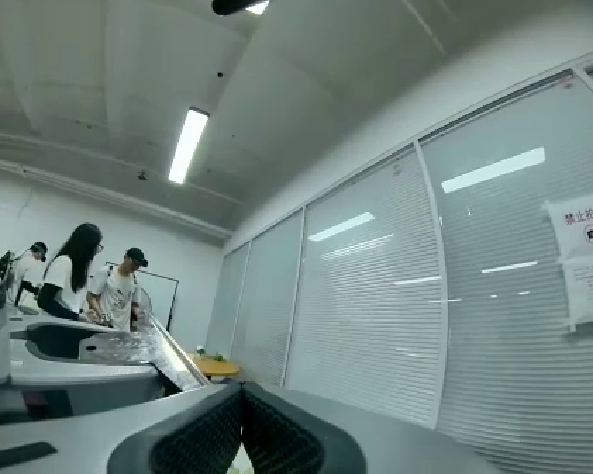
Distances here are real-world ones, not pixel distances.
I want to know how far the point at 210,222 is from the point at 207,125.
1.59 m.
Report the depth value at the point at 371,182.
1.55 m.
What's the depth of the point at 89,145 in this frame?
2.49 m.
Quick one: depth of the point at 207,125?
2.62 m.
Let me know whether the point at 210,222 is farther from the camera than 1.4 m. Return a boolean.
True
I need to know which of the point at 341,161 and the point at 324,109 is farther from the camera.
The point at 324,109.
What's the depth of the point at 388,239 in this frame?
1.28 m.
